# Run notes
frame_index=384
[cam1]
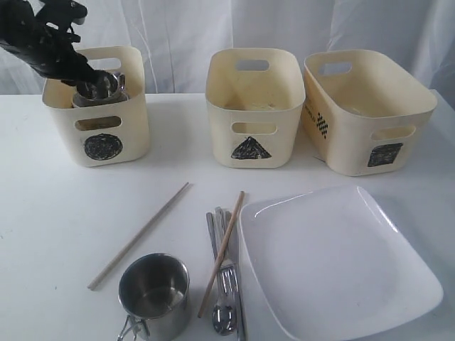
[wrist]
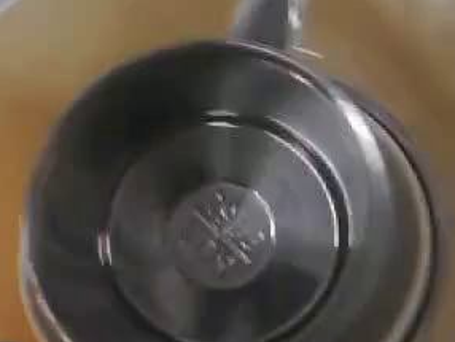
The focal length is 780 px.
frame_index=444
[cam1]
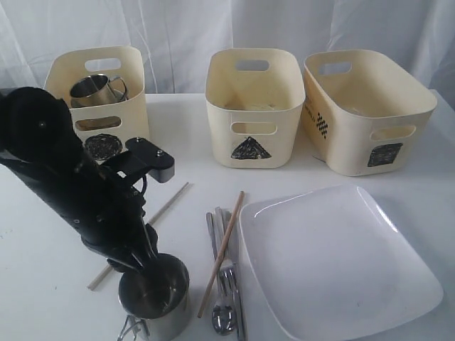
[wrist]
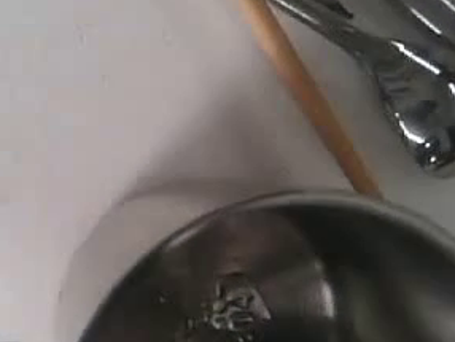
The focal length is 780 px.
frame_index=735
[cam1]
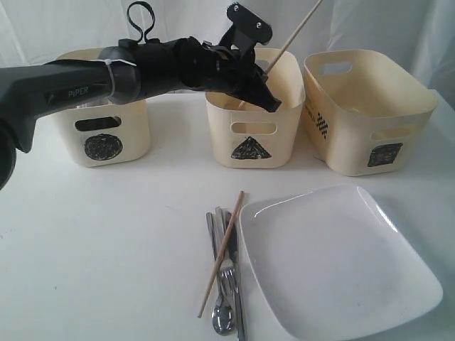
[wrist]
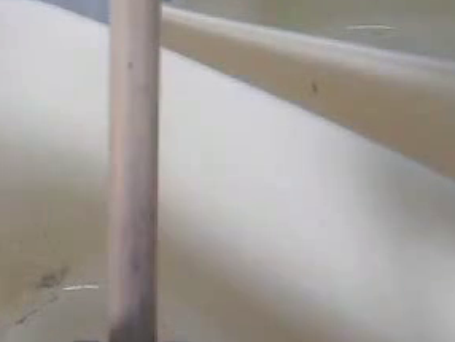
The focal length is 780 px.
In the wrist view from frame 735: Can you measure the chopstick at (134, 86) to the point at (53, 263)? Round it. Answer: Roughly 9 in.
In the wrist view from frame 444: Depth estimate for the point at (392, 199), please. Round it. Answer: Around 8 in.
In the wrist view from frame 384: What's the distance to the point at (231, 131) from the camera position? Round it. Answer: Estimated at 9 in.
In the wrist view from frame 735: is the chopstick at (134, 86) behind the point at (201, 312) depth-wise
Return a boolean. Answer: false
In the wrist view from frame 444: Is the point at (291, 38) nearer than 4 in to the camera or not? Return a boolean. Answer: false
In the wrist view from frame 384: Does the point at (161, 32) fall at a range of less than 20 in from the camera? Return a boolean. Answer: true
